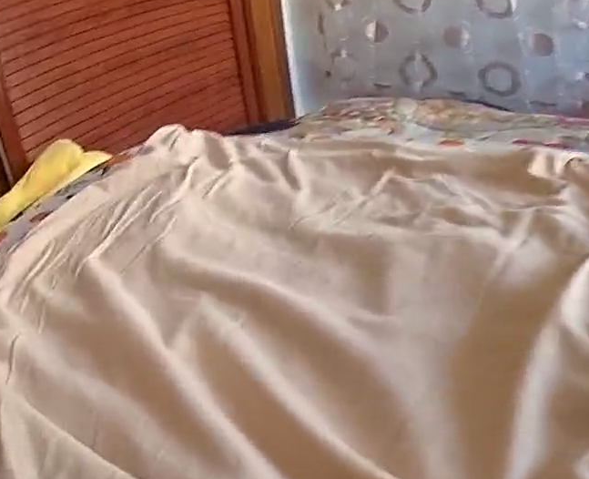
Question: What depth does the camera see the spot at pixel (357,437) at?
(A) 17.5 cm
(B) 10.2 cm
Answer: A

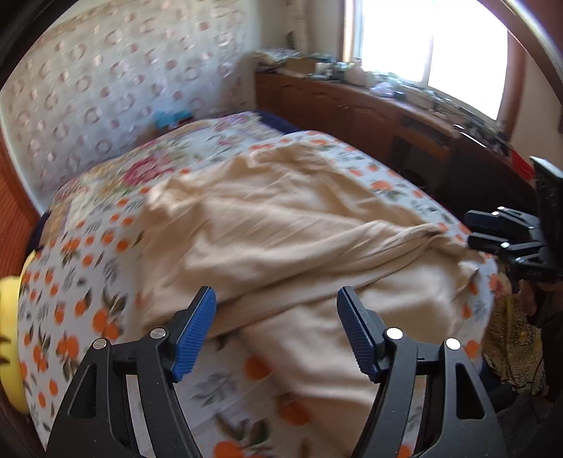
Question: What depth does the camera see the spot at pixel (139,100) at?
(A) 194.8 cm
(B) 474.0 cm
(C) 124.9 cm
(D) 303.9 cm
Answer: C

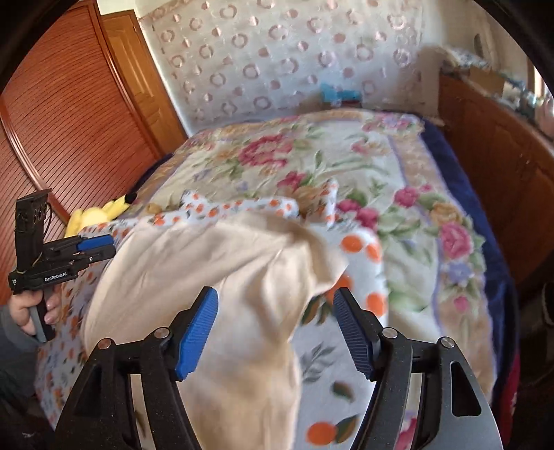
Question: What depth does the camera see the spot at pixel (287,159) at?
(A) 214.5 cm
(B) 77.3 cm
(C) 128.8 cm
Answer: B

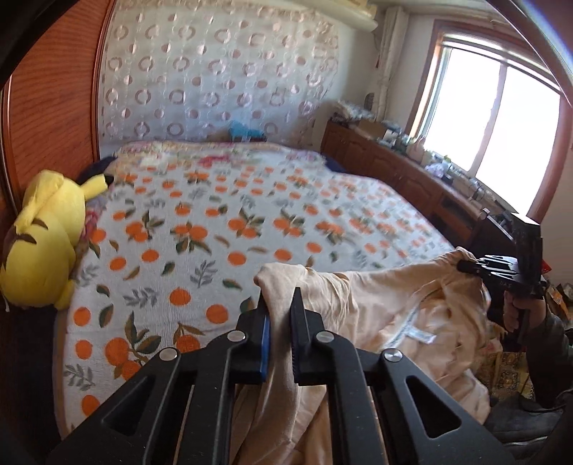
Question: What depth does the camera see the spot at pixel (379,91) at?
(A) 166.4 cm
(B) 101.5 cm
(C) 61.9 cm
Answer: A

